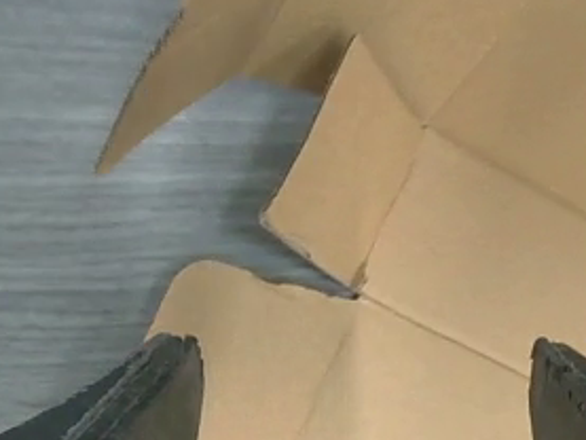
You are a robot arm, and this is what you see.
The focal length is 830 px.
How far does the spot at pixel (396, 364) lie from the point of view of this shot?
Around 0.256 meters.
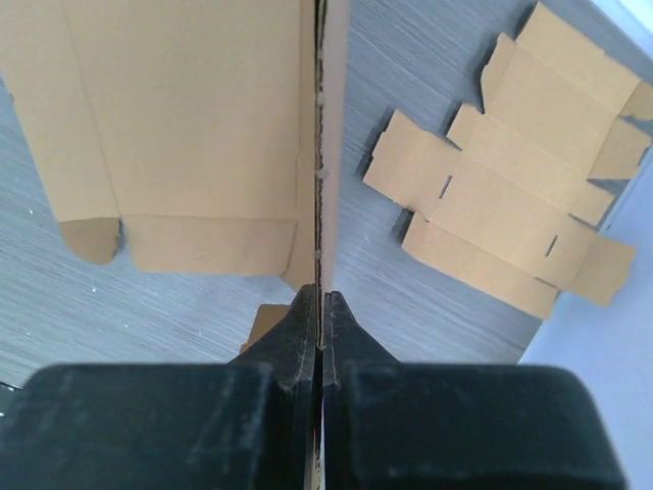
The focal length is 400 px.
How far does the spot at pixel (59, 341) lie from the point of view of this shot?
Around 0.411 meters.
